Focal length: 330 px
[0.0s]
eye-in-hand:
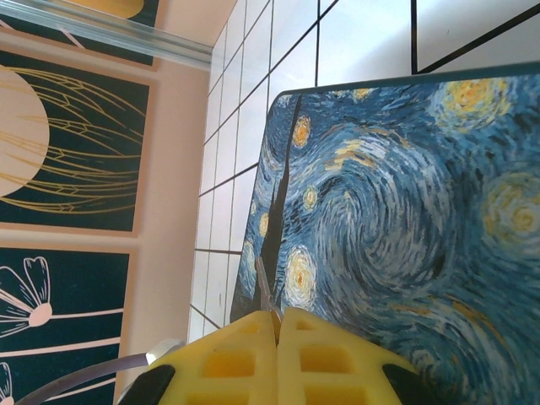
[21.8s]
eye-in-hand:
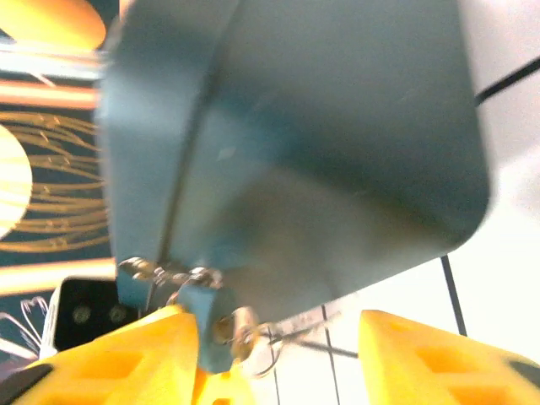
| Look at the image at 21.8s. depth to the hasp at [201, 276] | 11cm. |
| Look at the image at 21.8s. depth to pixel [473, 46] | 12cm. |
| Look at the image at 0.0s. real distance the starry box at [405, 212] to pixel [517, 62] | 10cm. |
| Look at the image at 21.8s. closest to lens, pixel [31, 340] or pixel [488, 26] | Pixel [488, 26]. |
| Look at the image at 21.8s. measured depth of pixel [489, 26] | 11cm. |
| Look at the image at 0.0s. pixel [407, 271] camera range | 8cm. |
